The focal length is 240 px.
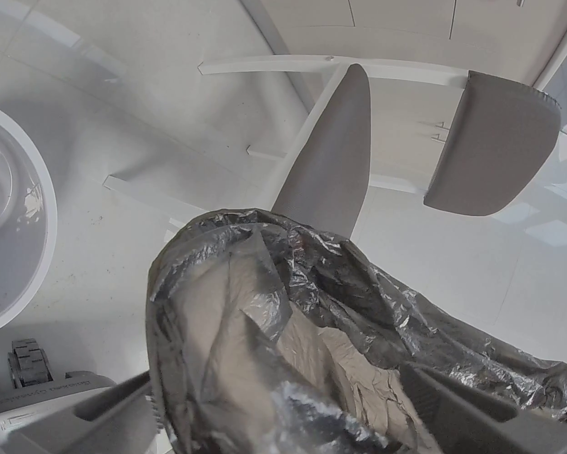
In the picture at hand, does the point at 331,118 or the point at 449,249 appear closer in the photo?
the point at 331,118

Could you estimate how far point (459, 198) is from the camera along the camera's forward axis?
19.24 inches

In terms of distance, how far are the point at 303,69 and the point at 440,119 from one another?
0.534m

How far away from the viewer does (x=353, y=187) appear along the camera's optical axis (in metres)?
0.452

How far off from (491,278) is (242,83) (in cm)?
136.2

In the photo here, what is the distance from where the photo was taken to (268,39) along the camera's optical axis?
667mm

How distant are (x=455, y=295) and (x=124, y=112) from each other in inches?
55.08

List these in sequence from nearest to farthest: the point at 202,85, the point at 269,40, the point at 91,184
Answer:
1. the point at 91,184
2. the point at 202,85
3. the point at 269,40

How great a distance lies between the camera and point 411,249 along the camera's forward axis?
3.508 feet

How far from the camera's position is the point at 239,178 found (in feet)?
2.746

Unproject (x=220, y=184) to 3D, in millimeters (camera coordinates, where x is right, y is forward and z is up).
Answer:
(-207, 764, 140)

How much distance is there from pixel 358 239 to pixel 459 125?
0.880 meters

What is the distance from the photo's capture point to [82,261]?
42.7cm

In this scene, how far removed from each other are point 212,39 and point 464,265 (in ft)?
4.414

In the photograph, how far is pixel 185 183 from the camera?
2.098 feet

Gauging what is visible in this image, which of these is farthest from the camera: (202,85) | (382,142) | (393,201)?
(393,201)

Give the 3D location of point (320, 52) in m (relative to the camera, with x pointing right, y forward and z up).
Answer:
(0.104, 0.605, 0.518)

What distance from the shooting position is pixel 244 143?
797mm

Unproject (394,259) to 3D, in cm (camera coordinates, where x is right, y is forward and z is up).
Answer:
(54.9, 108.9, -15.3)

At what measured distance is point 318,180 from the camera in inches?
11.34

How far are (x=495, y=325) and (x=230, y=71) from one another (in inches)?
58.28

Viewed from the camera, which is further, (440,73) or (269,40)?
(269,40)

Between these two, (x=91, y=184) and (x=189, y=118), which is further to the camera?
(x=189, y=118)
